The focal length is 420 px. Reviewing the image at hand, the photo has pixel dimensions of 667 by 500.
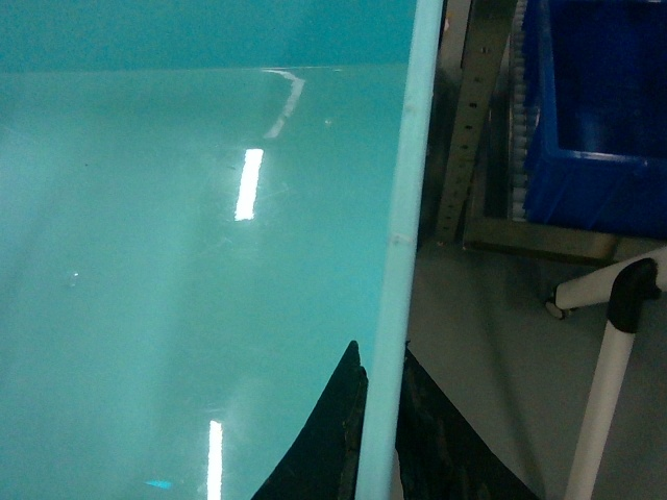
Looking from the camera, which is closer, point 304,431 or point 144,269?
point 304,431

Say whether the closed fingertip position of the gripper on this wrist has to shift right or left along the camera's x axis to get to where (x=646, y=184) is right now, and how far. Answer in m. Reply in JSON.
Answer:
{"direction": "right", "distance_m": 0.431}

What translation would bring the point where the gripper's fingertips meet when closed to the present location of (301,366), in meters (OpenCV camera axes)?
(-0.023, 0.016, 0.048)

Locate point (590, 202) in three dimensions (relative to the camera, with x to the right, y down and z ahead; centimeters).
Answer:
(40.2, -8.7, 67.0)

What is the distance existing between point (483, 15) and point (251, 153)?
0.539 m

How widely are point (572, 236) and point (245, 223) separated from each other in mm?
729

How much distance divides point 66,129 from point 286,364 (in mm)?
155

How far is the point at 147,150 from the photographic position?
0.607ft

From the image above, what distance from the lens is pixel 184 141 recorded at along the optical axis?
0.597ft

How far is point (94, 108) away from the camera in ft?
0.643

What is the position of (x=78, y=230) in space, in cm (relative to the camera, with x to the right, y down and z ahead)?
(-11.5, -1.1, 18.1)

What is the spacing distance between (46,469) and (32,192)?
0.392 feet

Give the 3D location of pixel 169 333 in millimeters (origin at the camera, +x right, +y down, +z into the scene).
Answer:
(-67, 30, 161)

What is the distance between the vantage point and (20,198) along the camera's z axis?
0.626 feet

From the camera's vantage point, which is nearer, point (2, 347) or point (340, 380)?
point (340, 380)

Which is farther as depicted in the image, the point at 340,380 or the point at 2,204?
the point at 2,204

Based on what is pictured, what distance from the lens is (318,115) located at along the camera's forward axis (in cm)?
17.1

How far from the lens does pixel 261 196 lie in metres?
0.169

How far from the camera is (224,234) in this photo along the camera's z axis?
0.550ft

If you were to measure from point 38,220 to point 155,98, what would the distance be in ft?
0.250

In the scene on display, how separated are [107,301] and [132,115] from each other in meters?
0.086

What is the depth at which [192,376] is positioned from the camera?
0.506 ft

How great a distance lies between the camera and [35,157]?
0.195 m

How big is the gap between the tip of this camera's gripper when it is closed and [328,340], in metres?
0.051

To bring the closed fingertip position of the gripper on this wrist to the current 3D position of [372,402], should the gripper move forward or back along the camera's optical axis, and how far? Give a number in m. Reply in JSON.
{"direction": "back", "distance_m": 0.031}
